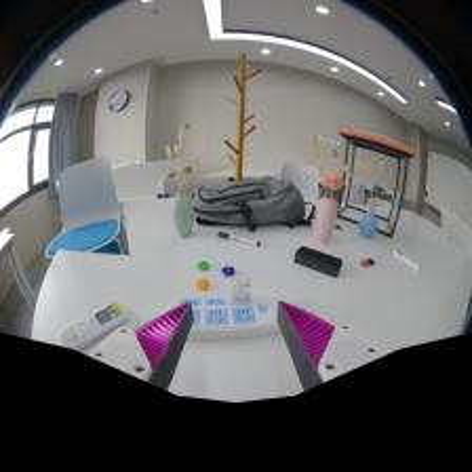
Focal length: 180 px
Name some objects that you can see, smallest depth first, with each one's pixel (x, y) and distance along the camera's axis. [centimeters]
1. white power strip: [215, 317]; 27.9 cm
2. orange round cap: [201, 283]; 38.5 cm
3. blue round cap: [226, 270]; 43.3 cm
4. green round cap: [203, 266]; 44.5 cm
5. black case: [310, 258]; 45.0 cm
6. green vase: [182, 205]; 56.1 cm
7. pink vase: [325, 220]; 56.9 cm
8. blue vase: [367, 226]; 62.9 cm
9. gray backpack: [266, 199]; 69.0 cm

